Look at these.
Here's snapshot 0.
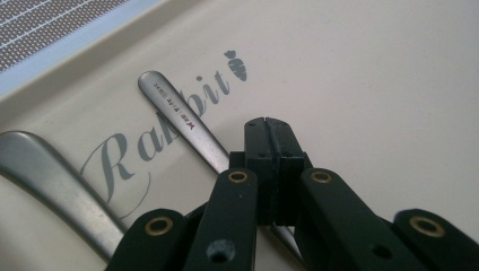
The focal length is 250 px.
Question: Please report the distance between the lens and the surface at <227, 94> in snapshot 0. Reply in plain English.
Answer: About 12.4 cm from the camera.

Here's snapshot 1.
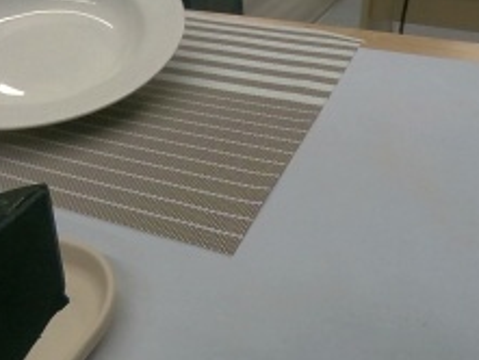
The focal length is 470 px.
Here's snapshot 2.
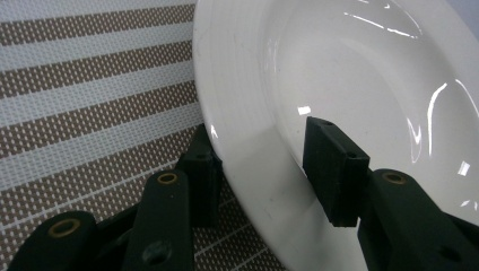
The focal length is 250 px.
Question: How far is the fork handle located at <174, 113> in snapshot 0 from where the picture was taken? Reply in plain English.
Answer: About 11.6 cm from the camera.

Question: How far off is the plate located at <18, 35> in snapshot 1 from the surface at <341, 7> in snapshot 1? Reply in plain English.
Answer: It's about 243.9 cm.

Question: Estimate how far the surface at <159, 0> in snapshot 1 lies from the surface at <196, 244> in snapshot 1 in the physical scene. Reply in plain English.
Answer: I get 23.1 cm.

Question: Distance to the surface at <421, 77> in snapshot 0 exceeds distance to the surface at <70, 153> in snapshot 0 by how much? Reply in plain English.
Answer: Depth difference is 4.2 cm.

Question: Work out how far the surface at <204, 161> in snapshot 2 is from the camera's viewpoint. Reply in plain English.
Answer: The surface at <204, 161> in snapshot 2 sits about 7.1 cm away.

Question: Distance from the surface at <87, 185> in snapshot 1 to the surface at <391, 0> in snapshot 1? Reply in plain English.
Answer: About 134.7 cm.

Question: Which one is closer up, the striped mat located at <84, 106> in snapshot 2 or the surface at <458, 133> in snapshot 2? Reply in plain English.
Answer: That would be the striped mat located at <84, 106> in snapshot 2.

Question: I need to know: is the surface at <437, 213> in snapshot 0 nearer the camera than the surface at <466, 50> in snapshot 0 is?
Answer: yes

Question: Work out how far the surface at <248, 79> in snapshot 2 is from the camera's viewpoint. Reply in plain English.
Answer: 8.5 cm or so.

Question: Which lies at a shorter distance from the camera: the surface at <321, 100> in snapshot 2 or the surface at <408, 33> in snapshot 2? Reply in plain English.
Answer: It looks like the surface at <321, 100> in snapshot 2 is nearer.

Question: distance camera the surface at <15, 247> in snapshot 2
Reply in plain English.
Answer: Its depth is about 7.9 cm.

